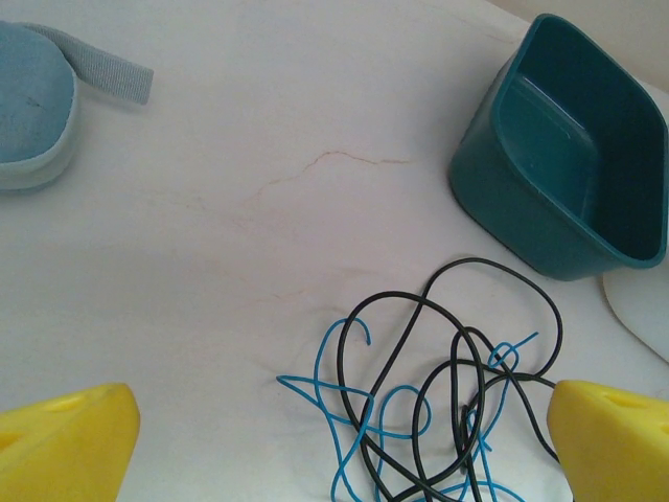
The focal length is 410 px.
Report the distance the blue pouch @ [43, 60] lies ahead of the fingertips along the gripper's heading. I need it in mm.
131 mm
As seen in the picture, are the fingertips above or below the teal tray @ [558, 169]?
below
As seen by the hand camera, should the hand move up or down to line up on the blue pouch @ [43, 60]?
up
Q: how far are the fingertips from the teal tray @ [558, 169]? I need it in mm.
383 mm
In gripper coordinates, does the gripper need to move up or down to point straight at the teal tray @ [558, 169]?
down
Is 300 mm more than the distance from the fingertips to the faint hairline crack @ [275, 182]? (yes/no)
yes
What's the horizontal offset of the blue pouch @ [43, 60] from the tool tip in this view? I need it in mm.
133 mm left
